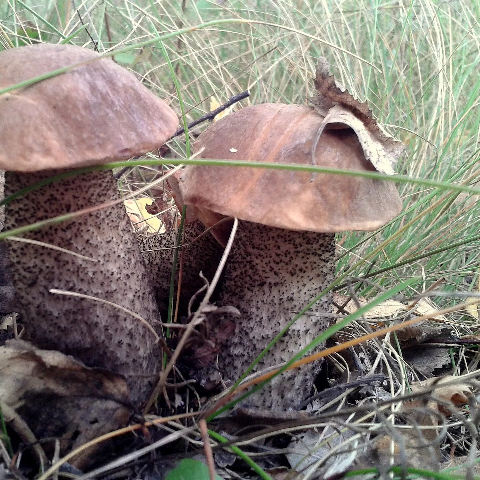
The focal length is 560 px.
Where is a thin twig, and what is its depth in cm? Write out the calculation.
Pixel: (195, 320)
Endpoints: (145, 414), (237, 220)
Size in the image = sqrt((237 - 145)^2 + (414 - 220)^2) = 215 px
Physical size: about 7.4 cm
Depth = focal length * physical size / size in the image = 560 * 7.4 / 215 = 19.3 cm
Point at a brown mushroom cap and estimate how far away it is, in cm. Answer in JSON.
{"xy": [46, 114], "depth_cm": 17.1}
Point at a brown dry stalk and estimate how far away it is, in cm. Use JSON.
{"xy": [337, 349], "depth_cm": 19.7}
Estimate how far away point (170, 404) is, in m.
0.222
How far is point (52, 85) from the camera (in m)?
0.175
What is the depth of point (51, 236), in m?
0.202
